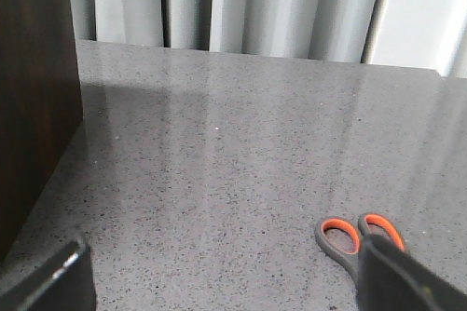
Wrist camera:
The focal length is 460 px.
Q: so is the scissors @ column 348, row 259 left of the tool tip or what
Yes or no?
A: no
Q: With 30 centimetres more along my pointing direction, would I still be short of the scissors @ column 348, row 259? Yes or no?
A: no
